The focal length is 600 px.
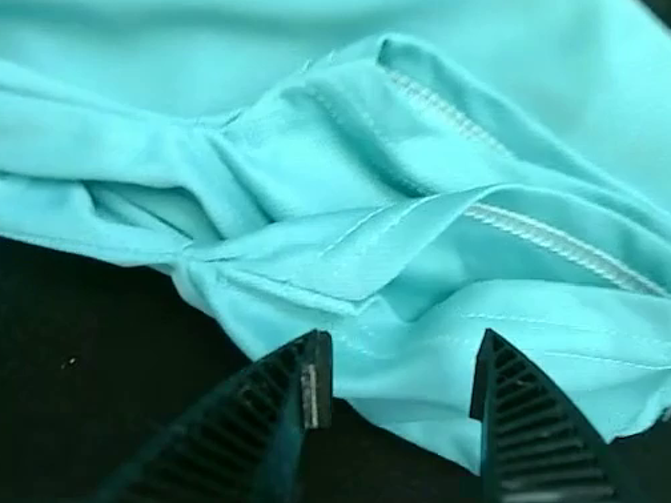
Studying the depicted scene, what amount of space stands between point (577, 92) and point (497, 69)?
2.0cm

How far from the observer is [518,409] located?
0.099m

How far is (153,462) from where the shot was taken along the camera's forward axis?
0.296 feet

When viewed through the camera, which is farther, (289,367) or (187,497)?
(289,367)

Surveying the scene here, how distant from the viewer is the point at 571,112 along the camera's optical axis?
0.481 ft

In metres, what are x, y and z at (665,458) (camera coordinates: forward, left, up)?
(0.207, -0.113, -0.071)

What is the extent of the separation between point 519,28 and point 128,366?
15.6 cm

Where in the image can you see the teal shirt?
(433, 250)

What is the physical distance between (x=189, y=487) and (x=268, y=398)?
0.96 inches

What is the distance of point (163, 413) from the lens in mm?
206

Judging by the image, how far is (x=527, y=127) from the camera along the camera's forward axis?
144 millimetres

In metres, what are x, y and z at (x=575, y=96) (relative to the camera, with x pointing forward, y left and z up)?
(0.146, -0.058, 0.037)

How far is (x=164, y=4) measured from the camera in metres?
0.137

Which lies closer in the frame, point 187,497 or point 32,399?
point 187,497

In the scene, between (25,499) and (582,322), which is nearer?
(582,322)

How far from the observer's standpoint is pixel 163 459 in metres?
0.091

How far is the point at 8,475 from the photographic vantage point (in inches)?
8.69

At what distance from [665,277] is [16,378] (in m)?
0.201
